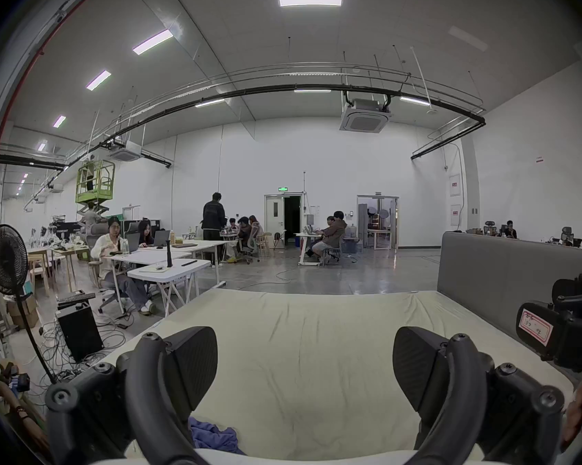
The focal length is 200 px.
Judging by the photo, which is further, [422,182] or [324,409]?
[422,182]

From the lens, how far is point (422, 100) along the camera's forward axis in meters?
2.837

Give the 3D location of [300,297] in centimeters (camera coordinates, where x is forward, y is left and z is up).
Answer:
(144.1, -7.0, -49.8)

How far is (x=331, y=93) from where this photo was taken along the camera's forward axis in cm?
527.0

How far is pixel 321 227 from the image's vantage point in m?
7.225

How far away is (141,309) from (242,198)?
240.98 inches

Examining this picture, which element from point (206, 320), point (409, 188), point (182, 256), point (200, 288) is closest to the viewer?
point (206, 320)

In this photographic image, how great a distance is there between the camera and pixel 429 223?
21.903ft

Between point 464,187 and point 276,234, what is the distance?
24.802 feet

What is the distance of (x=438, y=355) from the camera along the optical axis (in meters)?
0.112

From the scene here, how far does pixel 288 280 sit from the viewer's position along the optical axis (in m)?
3.531

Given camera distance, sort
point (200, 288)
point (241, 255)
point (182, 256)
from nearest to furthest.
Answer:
1. point (182, 256)
2. point (200, 288)
3. point (241, 255)

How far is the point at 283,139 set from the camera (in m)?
7.177

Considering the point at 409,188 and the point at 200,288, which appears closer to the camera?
the point at 200,288

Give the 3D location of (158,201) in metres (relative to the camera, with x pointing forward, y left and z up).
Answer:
(7.786, 6.189, 1.460)

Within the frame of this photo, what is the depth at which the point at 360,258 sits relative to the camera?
5496mm

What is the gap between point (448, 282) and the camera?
1168mm

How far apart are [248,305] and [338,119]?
7899 millimetres

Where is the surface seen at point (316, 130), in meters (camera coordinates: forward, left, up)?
(7.032, -0.944, 4.034)

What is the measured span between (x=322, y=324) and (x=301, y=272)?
310.3 cm

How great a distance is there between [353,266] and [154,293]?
13.547 ft

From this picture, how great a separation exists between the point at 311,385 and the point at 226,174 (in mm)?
7959
